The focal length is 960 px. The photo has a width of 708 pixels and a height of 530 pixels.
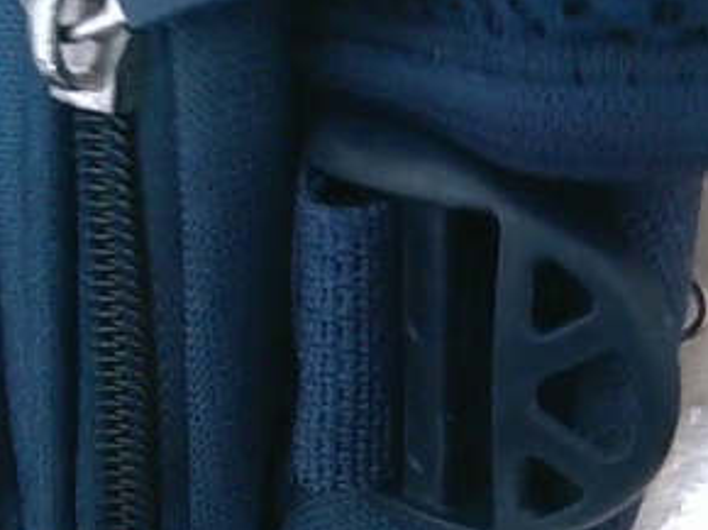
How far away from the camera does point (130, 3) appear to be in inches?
4.98

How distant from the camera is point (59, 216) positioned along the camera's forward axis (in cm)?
14.4

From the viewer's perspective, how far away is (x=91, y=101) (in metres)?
0.136

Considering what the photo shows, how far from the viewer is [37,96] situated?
0.141 metres
